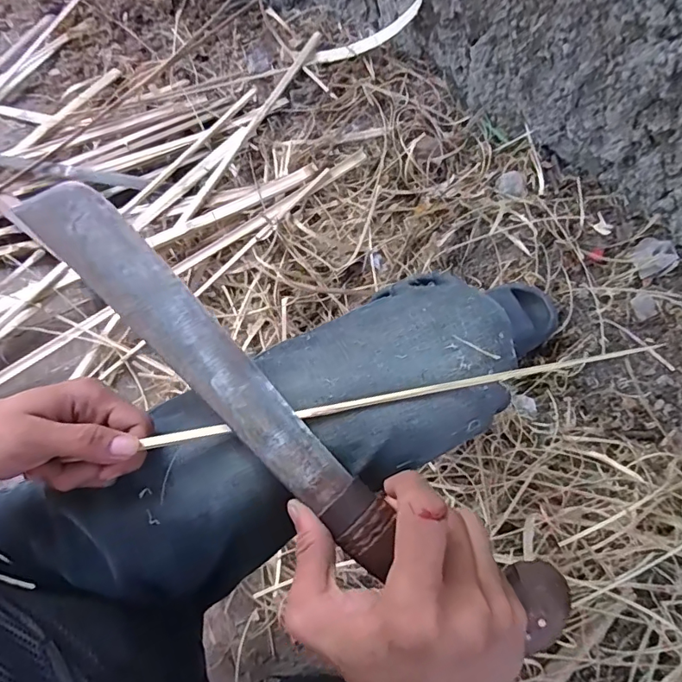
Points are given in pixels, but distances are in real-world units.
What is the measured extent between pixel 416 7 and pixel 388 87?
5.71 inches

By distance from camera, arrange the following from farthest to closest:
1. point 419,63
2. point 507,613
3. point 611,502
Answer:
point 419,63 > point 611,502 > point 507,613

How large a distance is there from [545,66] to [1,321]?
1.034m

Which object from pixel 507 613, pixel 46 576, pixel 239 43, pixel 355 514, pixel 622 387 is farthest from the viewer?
pixel 239 43

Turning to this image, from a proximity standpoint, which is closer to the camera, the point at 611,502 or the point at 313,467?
the point at 313,467

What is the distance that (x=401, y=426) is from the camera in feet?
0.932

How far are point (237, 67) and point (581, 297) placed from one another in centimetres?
89.1

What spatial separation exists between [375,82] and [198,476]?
0.967m

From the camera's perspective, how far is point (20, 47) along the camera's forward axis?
3.962 ft

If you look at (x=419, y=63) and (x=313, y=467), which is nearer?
(x=313, y=467)

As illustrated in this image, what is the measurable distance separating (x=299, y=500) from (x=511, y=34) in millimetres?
925

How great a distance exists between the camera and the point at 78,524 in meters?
0.339

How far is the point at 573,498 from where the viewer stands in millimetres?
750

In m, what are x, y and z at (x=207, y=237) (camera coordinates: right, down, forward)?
(-0.254, -0.194, 0.934)

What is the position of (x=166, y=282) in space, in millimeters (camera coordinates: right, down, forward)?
(-108, -35, 303)

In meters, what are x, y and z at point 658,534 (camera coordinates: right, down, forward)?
(0.460, 0.283, 0.714)

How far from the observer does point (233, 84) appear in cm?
110.6

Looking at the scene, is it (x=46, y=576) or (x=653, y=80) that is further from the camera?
(x=653, y=80)

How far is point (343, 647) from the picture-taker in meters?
0.226

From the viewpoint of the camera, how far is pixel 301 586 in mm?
248

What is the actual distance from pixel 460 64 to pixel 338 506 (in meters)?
0.996

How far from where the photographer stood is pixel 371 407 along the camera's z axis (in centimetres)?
28.6

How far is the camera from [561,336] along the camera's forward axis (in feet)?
2.811
